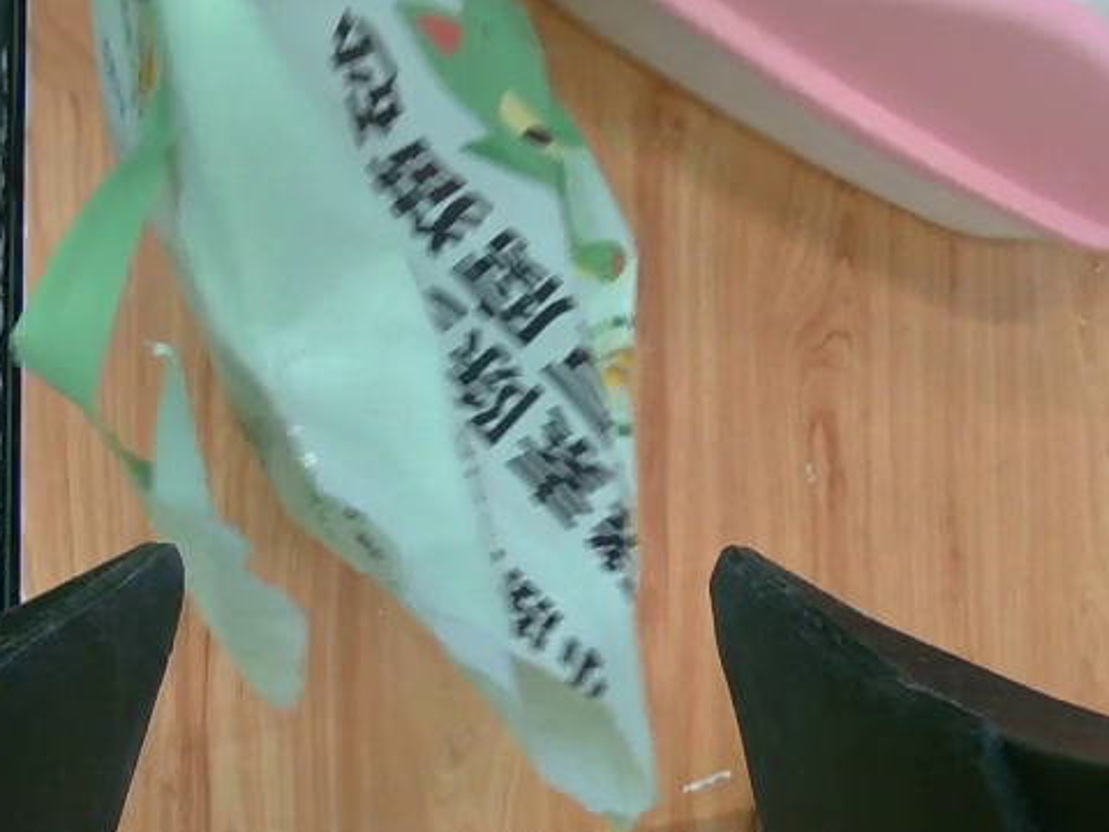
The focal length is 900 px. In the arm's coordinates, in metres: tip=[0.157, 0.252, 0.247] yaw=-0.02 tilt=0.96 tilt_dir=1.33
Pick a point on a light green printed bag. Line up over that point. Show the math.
Light green printed bag: pixel (363, 176)
Spot straight below the gripper: (418, 565)
Gap right in the picture ~ -0.013 m
Gap up in the picture ~ 0.068 m
Picture right, in the arm's axes = (cos(yaw), sin(yaw)) = (cos(-0.02), sin(-0.02)) = (1.000, -0.020)
Picture up, in the arm's axes = (-sin(yaw), cos(yaw)) = (0.020, 1.000)
Move = gap right * picture right + gap up * picture up = -0.013 * (1.000, -0.020) + 0.068 * (0.020, 1.000) = (-0.012, 0.068) m
New position = tip + move = (0.157, 0.252) + (-0.012, 0.068) = (0.145, 0.320) m
Length of the move = sqrt((-0.012)**2 + 0.068**2) = 0.069 m
Lined up to begin with (within 0.02 m)? 0.069 >= 0.02, so no
